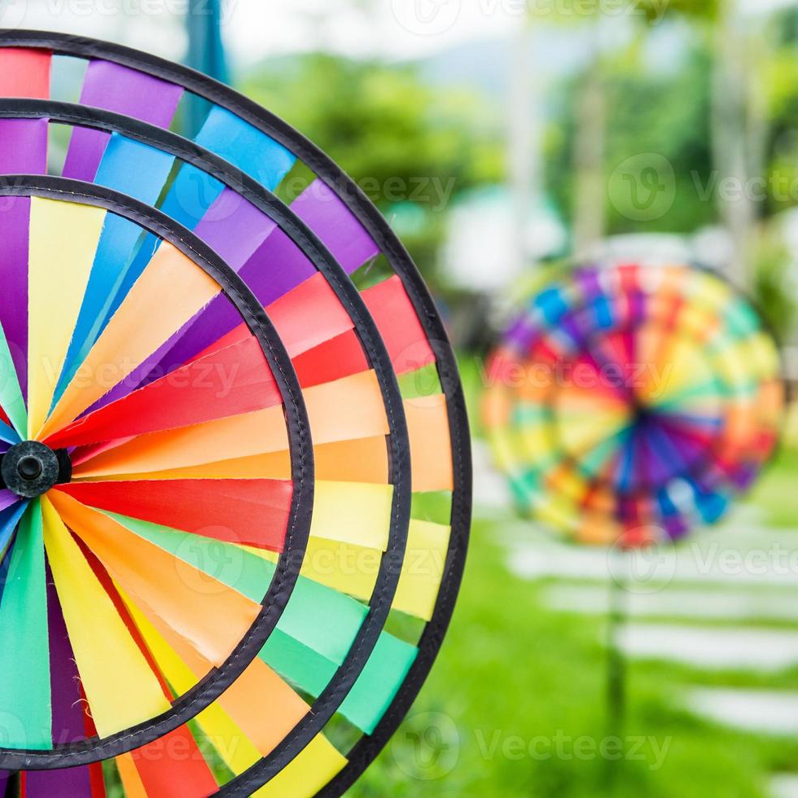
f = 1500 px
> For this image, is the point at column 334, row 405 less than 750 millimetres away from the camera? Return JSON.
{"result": false}
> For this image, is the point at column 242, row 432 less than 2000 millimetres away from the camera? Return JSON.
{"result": true}
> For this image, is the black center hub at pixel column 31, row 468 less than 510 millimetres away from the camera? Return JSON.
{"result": false}
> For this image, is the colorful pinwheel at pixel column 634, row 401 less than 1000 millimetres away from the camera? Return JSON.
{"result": false}
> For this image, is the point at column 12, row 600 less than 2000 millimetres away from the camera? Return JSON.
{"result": true}
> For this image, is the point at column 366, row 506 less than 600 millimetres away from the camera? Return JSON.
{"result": false}
